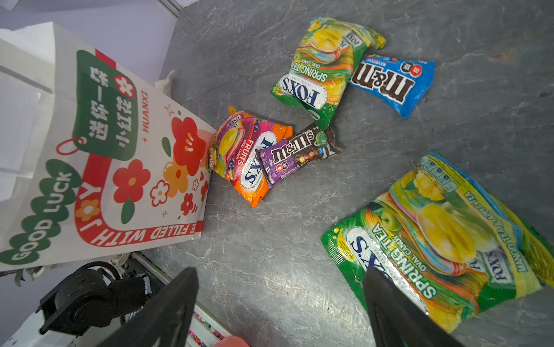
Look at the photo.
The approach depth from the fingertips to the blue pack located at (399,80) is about 188 millimetres.
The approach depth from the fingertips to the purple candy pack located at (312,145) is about 200 millimetres.
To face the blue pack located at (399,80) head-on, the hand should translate 145 millimetres to the right and 69 millimetres up.
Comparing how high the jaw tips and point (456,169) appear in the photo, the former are lower.
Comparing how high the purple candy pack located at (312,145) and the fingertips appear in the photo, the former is higher.
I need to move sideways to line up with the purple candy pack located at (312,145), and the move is 50 millimetres to the right.
